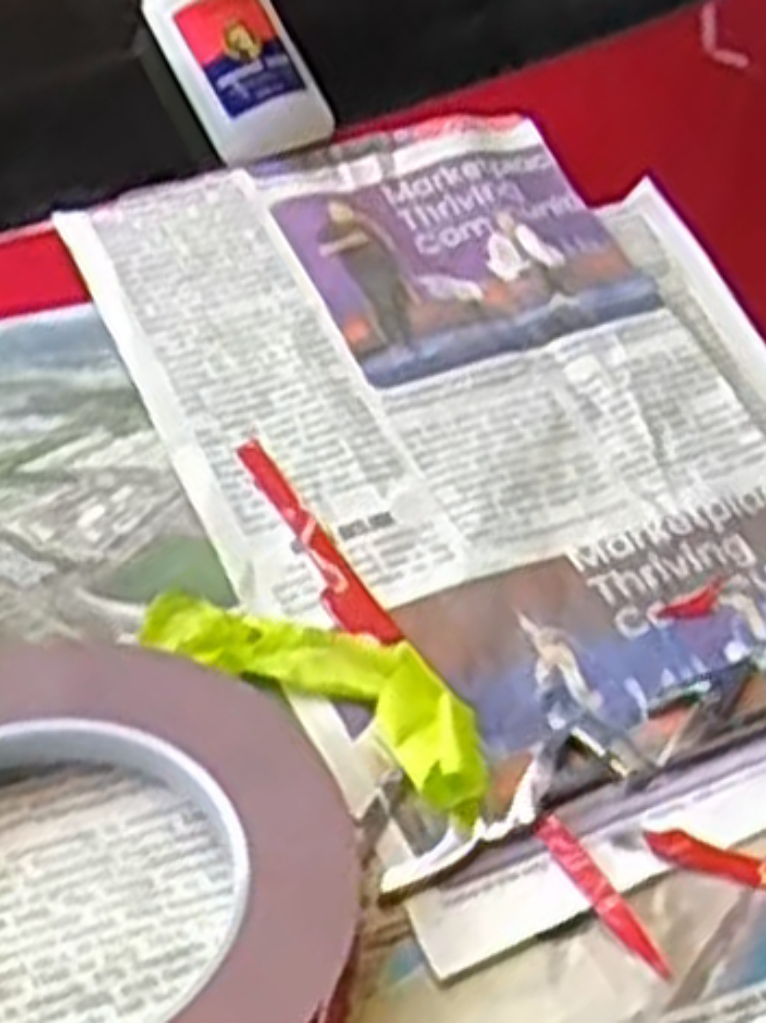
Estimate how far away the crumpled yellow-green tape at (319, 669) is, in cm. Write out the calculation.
Endpoints: (154, 598), (488, 790)
True span ≈ 8.8 cm
Span in the image = sqrt((488 - 154)^2 + (790 - 598)^2) = 385 px
Focal length ≈ 1670 px
Distance = focal length * true span / span in the image = 1670 * 8.8 / 385 = 38.2 cm
